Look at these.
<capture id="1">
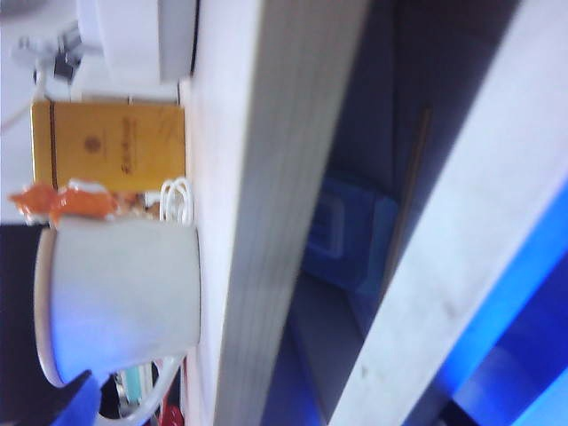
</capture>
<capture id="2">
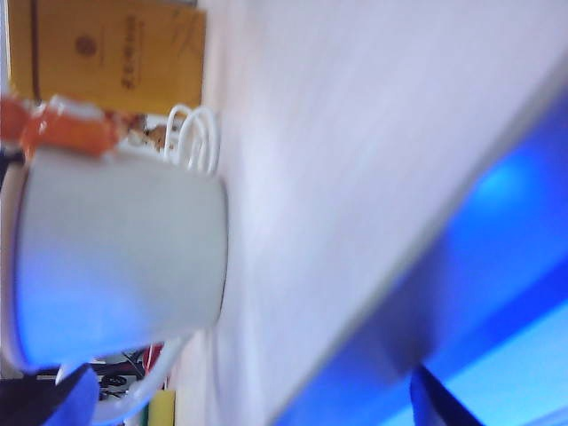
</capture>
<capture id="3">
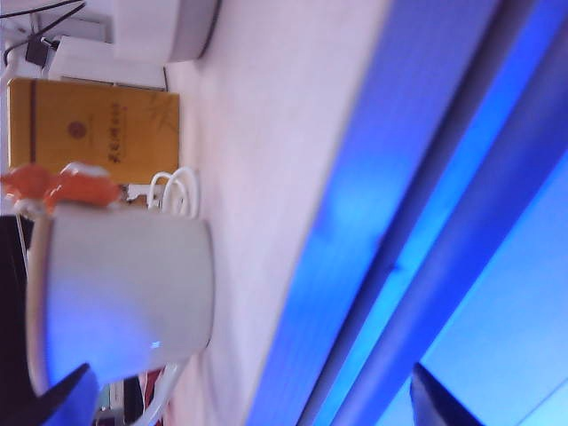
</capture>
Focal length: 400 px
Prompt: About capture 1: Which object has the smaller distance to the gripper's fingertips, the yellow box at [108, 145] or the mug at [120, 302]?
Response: the mug

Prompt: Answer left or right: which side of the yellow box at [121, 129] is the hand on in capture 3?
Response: right

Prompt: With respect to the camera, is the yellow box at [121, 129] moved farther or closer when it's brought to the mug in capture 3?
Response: closer

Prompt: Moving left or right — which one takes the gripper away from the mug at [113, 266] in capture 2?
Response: right

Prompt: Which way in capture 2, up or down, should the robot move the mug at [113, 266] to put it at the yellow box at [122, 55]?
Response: up

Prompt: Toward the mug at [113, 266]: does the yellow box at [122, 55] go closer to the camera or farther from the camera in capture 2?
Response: closer

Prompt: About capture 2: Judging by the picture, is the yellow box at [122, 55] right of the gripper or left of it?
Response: left

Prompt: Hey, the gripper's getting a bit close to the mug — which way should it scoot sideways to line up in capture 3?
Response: left

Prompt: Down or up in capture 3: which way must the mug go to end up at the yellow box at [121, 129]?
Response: up

